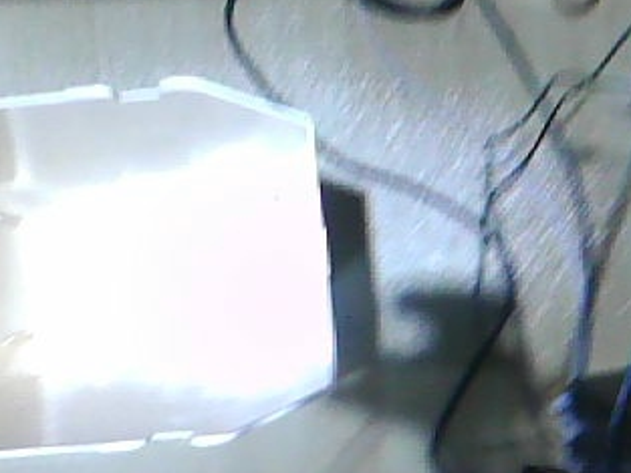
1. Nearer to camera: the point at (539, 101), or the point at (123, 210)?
point at (123, 210)
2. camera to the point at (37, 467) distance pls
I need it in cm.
93.1
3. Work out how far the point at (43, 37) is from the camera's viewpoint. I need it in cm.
97.5
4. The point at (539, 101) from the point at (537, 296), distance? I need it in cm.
19.5
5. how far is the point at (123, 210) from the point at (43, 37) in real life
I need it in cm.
26.7
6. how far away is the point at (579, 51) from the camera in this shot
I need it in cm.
102.5
